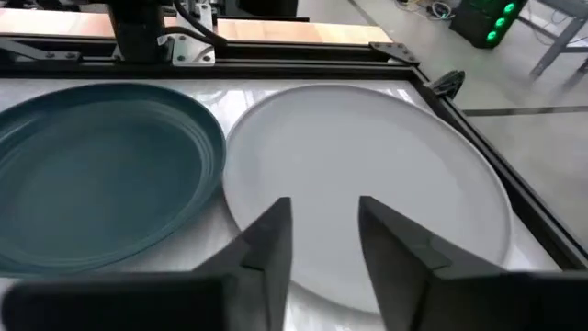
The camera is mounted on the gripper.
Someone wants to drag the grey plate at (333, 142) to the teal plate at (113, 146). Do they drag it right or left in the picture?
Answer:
left
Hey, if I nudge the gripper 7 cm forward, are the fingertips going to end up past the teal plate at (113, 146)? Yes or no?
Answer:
no
